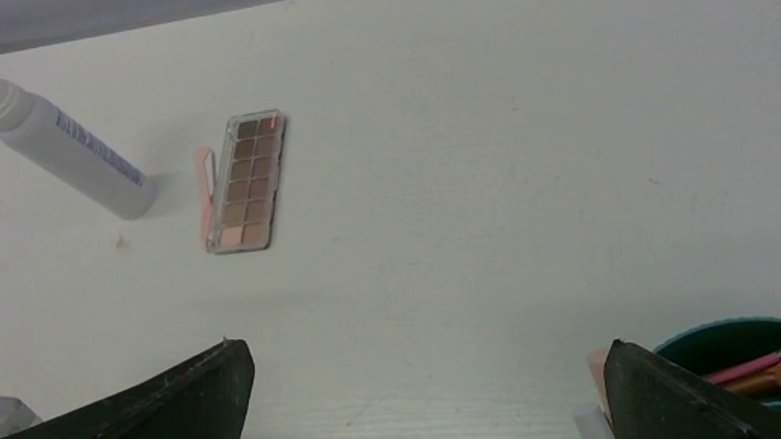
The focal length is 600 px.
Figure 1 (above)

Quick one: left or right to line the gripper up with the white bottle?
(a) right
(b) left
b
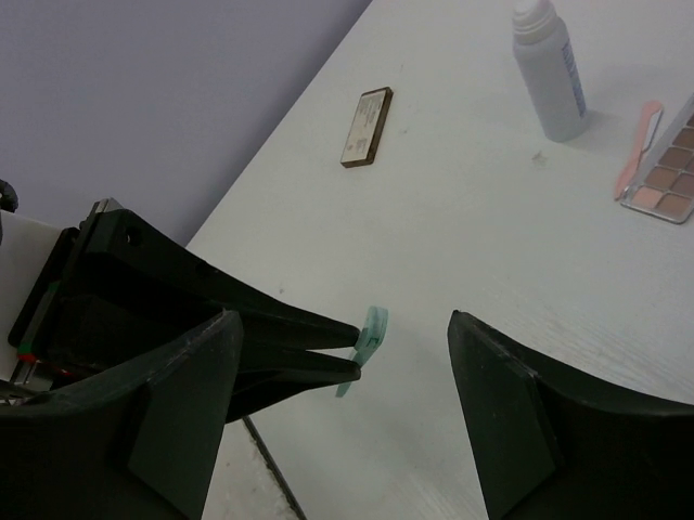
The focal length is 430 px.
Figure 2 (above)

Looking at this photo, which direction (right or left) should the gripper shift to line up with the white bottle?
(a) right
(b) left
a
